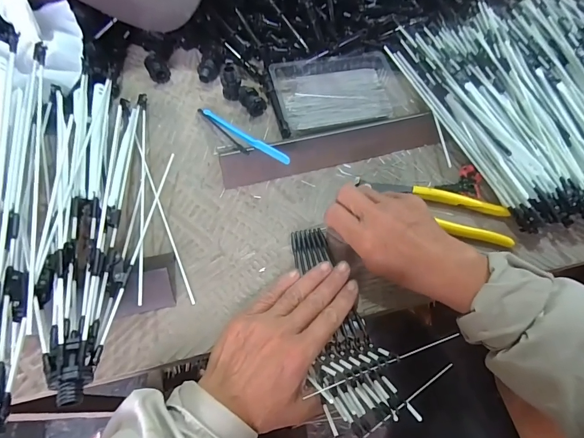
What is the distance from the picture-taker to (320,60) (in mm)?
449

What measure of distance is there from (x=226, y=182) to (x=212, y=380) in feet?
0.628

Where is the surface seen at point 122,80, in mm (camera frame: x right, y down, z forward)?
(-205, -170, 456)

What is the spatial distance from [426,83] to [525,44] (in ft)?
0.411

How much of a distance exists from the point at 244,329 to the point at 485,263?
7.86 inches

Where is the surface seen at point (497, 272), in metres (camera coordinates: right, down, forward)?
(0.161, 0.042, 0.269)

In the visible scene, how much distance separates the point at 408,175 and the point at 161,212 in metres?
0.262

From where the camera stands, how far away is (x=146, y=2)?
429 mm

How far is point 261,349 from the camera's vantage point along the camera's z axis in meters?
0.268

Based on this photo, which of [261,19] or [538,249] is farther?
[261,19]

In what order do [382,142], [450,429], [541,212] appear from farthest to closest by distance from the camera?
[450,429]
[382,142]
[541,212]

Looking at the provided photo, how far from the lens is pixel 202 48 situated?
1.552 ft

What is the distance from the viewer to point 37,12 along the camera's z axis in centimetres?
43.0

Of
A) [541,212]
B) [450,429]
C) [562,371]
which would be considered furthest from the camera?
[450,429]

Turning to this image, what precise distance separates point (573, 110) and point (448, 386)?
37.8 cm

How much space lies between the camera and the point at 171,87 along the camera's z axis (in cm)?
45.6

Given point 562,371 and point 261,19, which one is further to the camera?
point 261,19

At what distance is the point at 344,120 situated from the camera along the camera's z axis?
0.417 meters

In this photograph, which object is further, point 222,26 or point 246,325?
point 222,26

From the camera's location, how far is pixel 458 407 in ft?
1.535

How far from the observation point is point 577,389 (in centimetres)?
23.3

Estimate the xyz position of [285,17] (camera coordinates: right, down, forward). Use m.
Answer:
(-0.007, -0.262, 0.468)

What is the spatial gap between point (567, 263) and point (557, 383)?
15.4 centimetres
